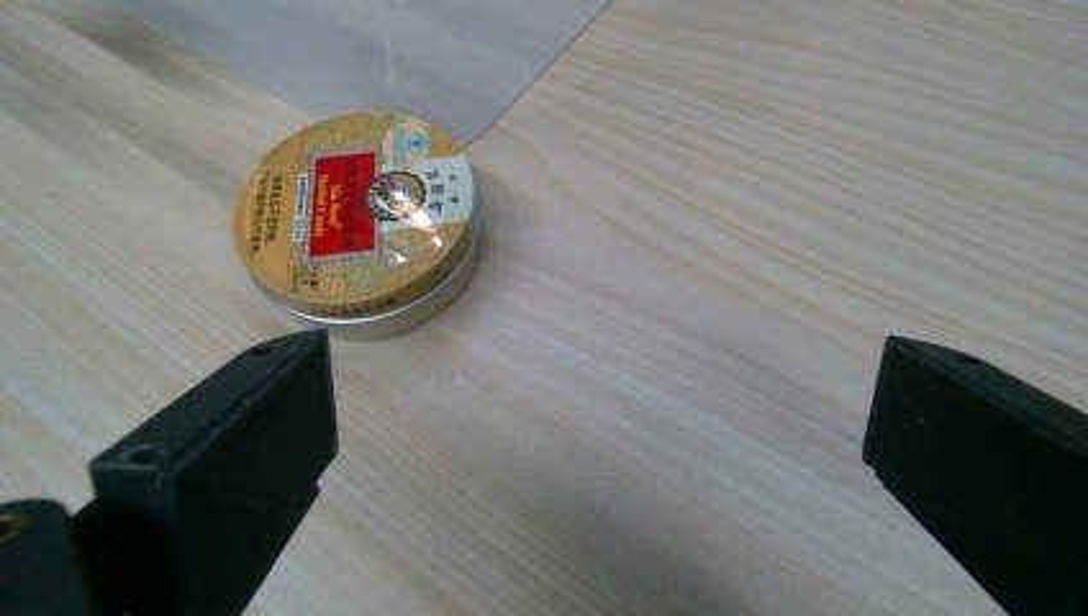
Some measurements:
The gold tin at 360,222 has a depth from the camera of 15.7 cm.
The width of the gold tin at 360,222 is 6.9 cm.
